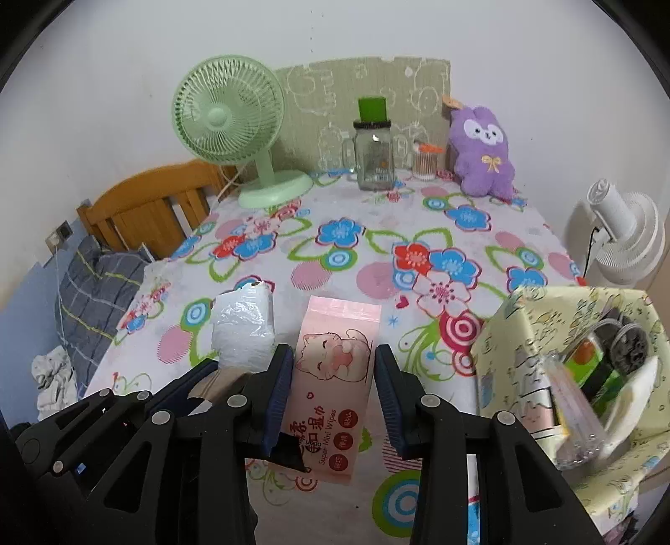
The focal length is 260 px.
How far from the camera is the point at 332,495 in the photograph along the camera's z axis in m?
0.15

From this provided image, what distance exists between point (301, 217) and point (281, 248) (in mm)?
92

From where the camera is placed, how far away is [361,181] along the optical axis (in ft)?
1.58

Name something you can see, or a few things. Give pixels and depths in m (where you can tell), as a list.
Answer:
- yellow party bag (586, 377)
- pink wet wipes pack (335, 373): 0.116 m
- white fan (623, 234)

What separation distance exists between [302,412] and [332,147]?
61.2 centimetres

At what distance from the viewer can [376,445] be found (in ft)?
0.58

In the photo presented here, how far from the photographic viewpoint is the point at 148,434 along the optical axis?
5.3 cm

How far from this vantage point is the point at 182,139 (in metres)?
0.38

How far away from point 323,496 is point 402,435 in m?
0.14

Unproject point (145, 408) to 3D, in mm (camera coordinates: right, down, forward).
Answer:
(-87, 56, 87)

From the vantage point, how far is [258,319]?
5.65 inches

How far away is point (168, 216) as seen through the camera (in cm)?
74.9

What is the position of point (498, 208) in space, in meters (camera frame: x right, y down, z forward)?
(0.317, -0.152, 0.405)

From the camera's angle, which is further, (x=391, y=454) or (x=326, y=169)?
(x=326, y=169)

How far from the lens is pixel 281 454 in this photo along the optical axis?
0.10 m

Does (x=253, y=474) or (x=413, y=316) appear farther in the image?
(x=413, y=316)

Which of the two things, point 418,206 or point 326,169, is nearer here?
point 418,206

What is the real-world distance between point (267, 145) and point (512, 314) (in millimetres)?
453
